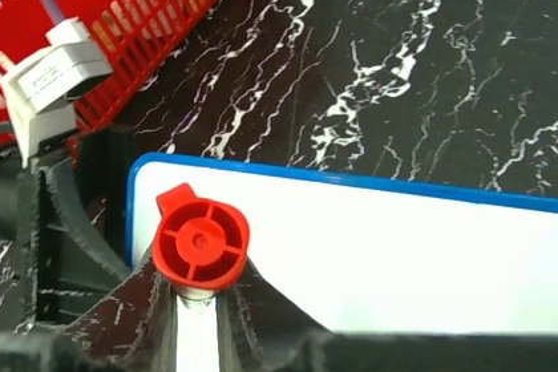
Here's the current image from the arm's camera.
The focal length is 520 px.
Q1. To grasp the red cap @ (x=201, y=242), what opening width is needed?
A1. 16 mm

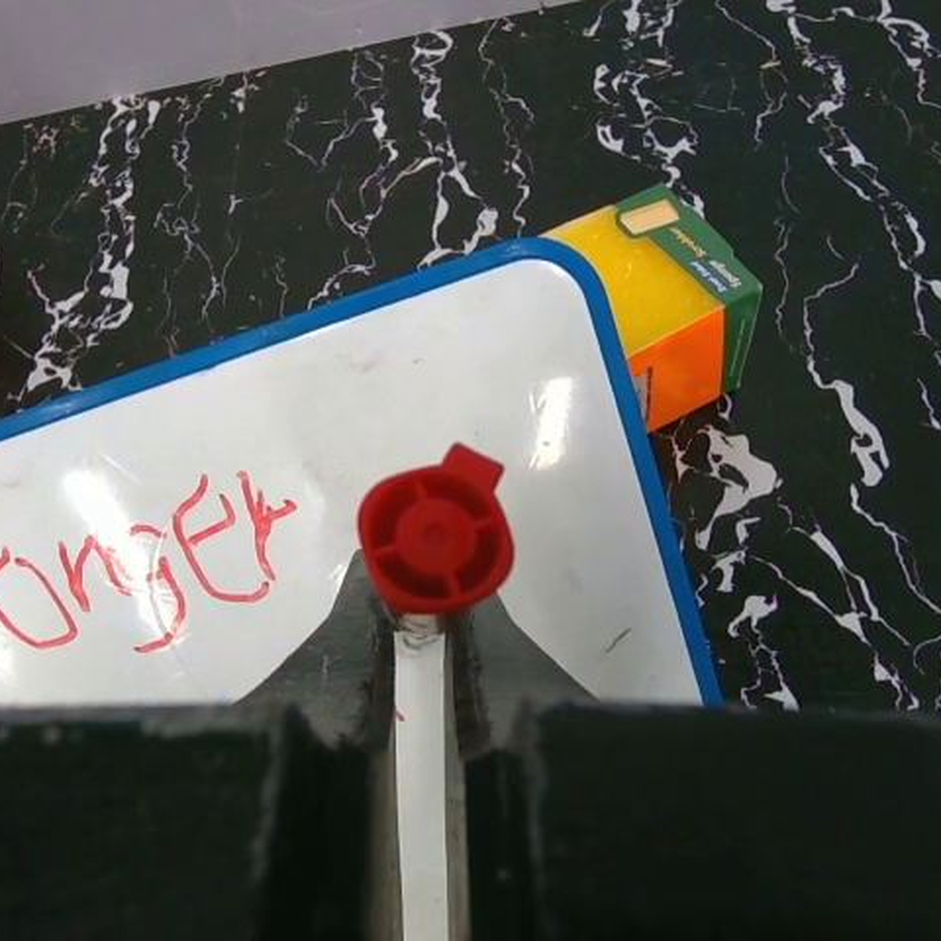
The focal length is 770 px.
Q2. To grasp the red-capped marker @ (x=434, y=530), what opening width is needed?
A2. 16 mm

